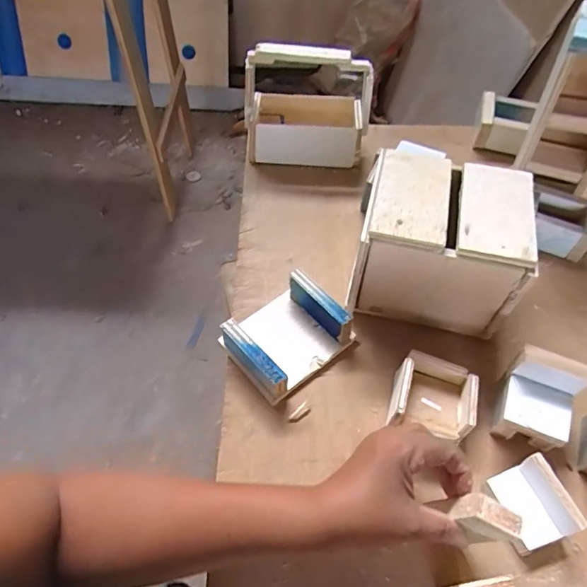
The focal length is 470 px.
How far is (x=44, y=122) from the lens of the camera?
193.1 cm

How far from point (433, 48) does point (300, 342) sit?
1.57m

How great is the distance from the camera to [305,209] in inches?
24.81

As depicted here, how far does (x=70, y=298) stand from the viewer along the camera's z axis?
4.693 feet

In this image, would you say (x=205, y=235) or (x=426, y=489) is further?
(x=205, y=235)

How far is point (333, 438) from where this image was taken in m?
0.46

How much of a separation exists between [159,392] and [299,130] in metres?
0.92

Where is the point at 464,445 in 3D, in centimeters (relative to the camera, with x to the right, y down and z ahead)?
(16.6, 14.8, 45.3)

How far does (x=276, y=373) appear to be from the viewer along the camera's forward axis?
443 mm

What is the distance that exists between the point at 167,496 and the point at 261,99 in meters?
0.54

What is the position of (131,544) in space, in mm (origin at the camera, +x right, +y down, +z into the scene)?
(-114, 176, 326)

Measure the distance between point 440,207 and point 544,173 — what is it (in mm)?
248

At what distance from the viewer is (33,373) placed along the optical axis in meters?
1.28

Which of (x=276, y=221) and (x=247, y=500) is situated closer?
(x=247, y=500)

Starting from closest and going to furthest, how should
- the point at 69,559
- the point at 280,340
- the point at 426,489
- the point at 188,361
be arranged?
1. the point at 69,559
2. the point at 426,489
3. the point at 280,340
4. the point at 188,361

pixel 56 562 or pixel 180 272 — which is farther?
pixel 180 272

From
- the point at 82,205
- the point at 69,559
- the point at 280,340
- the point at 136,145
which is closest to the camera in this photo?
the point at 69,559

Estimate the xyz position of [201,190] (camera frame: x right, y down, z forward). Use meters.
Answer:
(-0.349, -0.393, 1.776)

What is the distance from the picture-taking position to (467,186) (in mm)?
465

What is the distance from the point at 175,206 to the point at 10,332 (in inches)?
27.06

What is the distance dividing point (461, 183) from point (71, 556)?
457 millimetres

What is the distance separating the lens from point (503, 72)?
1231 mm

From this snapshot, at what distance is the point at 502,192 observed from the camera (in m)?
0.46
